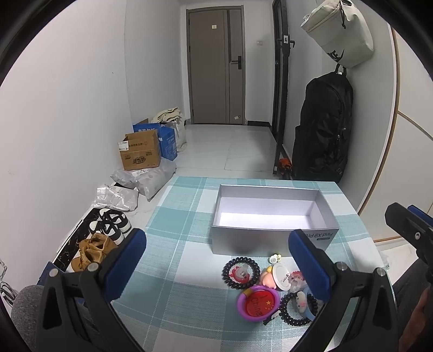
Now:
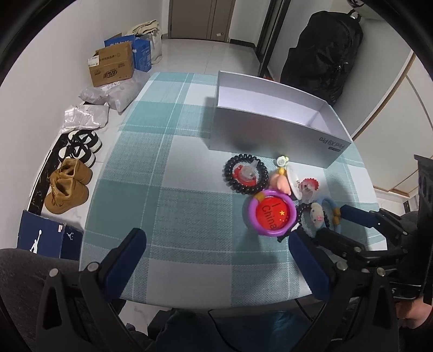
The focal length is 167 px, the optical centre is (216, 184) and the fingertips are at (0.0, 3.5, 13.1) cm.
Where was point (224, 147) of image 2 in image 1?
[225, 251]
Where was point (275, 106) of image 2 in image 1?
[272, 207]
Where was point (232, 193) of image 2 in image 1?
[228, 289]
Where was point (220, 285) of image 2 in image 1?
out of view
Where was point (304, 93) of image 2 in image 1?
[298, 189]
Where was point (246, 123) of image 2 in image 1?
[239, 235]
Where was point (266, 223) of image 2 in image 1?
[253, 311]
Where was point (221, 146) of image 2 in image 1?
[223, 251]
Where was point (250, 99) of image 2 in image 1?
[249, 206]
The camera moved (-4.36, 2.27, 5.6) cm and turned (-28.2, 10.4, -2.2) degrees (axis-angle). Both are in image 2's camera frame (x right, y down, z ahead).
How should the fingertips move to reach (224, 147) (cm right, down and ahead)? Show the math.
Same point in image 1: (225, 251)
Lens distortion: small
Without the rotation = (225, 251) rotated by (28.2, -10.4, 2.2) degrees = (193, 165)
Parallax in x = 193 − 224 = -31 px
Pixels from centre = 193 − 216 = -23 px
Depth = (focal length × move right − pixels from centre × move ahead) / parallax = (167 × (-4.36) − (-23) × 5.6) / (-31) = (-728.12 − (-128.8)) / (-31) = -599.32 / (-31) = 19.3 cm
Right of the camera = (x − centre x) × depth / focal length = (224 − 216) × 19.3 / 167 = 0.9 cm
Down from the camera = (y − centre y) × depth / focal length = (147 − 184) × 19.3 / 167 = -4.3 cm
Offset = (right, down, depth) − fingertips = (0.9, -4.3, 19.3) − (0.0, 3.5, 13.1) = (0.9, -7.8, 6.2) cm
Is that point where the fingertips would close? no
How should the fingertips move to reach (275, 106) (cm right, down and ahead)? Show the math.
Same point in image 1: (272, 207)
Lens distortion: too large to triangulate
Depth by eye ≈ 23.5 cm
Right of the camera ≈ 9.4 cm
Down from the camera ≈ -12.6 cm
Offset = (right, down, depth) − fingertips = (9.4, -12.6, 23.5) − (0.0, 3.5, 13.1) = (9.4, -16.1, 10.4) cm
Is that point where the fingertips would close? no
